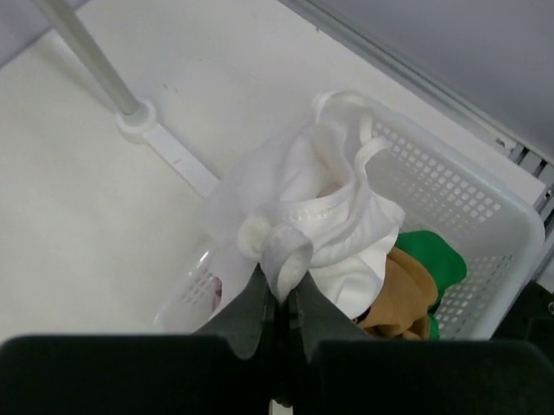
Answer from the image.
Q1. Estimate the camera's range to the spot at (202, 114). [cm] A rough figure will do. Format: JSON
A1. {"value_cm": 56}

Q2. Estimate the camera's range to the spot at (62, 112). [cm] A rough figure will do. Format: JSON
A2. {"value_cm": 56}

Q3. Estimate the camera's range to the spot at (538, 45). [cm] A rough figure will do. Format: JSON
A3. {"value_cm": 47}

